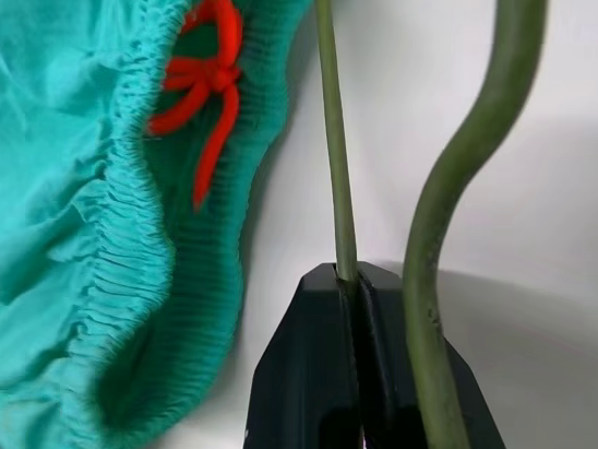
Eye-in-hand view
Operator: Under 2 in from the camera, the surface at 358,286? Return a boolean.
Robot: False
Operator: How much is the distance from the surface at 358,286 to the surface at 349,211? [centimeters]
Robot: Approx. 1.5 cm
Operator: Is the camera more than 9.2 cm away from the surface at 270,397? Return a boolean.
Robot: False
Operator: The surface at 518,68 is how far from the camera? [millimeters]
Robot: Approx. 49 mm
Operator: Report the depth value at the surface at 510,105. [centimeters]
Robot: Approx. 5.0 cm
